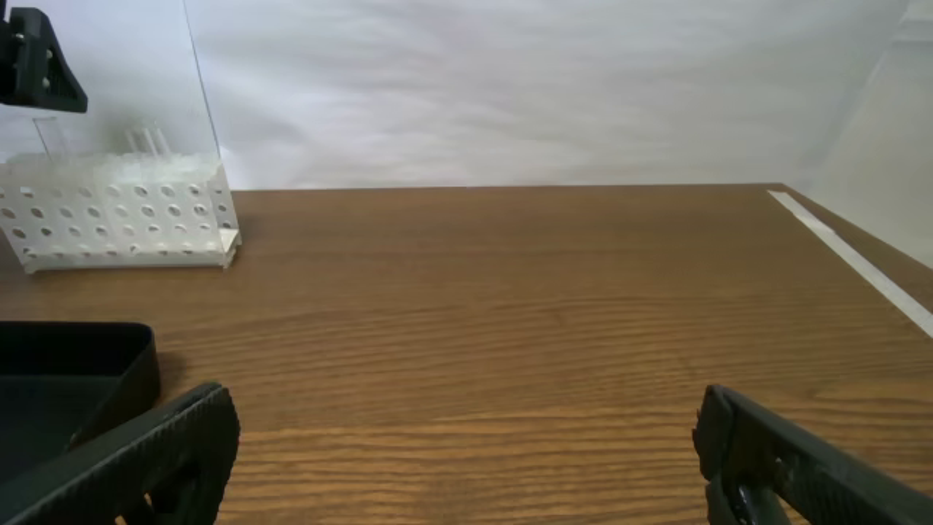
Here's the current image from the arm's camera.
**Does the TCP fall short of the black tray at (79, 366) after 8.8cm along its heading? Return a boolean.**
True

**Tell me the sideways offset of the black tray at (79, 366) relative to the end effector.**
About 10.5in left, I think.

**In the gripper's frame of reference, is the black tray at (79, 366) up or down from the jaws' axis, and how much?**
Shift 5.5in down.

